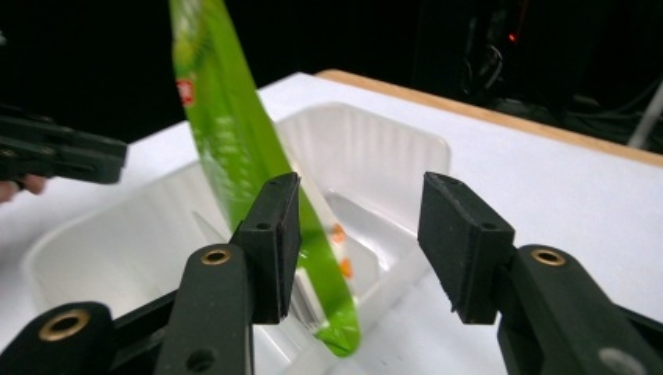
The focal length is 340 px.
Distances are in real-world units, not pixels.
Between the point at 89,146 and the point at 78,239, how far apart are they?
114 mm

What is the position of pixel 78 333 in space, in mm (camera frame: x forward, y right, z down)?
(54, -40, 23)

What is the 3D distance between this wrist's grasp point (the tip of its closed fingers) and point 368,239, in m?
0.177

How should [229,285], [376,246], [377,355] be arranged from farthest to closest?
1. [376,246]
2. [377,355]
3. [229,285]

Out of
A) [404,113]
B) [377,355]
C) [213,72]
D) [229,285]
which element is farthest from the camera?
[404,113]

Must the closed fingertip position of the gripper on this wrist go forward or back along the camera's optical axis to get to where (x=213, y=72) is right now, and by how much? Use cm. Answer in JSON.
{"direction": "forward", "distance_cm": 2.8}

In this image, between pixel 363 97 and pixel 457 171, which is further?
pixel 363 97

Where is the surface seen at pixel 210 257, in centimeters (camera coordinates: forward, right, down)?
(7.1, -2.5, 1.5)

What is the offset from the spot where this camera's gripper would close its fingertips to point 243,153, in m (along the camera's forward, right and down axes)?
(0.035, -0.047, -0.021)

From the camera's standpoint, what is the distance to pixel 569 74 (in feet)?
4.389

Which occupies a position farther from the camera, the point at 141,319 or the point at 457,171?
the point at 457,171

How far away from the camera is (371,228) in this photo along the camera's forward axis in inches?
11.53

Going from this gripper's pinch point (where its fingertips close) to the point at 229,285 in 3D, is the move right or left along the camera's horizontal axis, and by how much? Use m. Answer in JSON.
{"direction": "left", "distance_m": 0.027}

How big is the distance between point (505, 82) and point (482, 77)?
0.417 feet

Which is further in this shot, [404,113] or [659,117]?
[659,117]

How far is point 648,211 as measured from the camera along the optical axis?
0.915 ft

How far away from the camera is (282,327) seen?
227 millimetres

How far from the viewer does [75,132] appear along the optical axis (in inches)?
11.07

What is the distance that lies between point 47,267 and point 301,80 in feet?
1.539

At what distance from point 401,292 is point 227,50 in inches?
7.36

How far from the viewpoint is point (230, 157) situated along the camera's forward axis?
6.03 inches

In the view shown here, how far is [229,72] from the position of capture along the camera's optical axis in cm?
13.5

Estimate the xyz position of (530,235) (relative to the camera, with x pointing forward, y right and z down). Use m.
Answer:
(0.272, 0.161, 0.039)

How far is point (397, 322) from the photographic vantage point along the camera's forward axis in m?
0.226

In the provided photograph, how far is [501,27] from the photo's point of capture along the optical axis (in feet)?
5.256

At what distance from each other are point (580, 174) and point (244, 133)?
12.93 inches

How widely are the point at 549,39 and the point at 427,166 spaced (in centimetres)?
161.6
